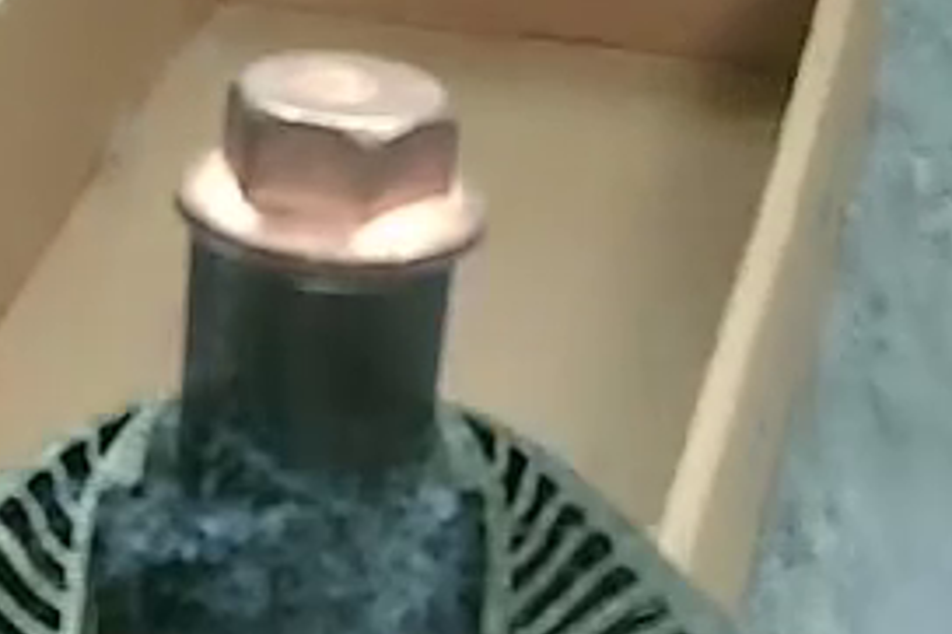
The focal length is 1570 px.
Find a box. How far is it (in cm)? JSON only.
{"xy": [642, 19], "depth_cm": 31.9}
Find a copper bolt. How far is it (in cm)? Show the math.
Pixel: (330, 169)
Endpoints: (330, 54), (330, 267)
Size in the image = 267 − 54 = 213 px
Physical size ≈ 1.4 cm
Depth = focal length × physical size ÷ size in the image = 1570 × 1.4 ÷ 213 = 10.3 cm
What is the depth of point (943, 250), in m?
0.278
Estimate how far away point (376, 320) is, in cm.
10.2
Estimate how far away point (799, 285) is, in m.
0.242
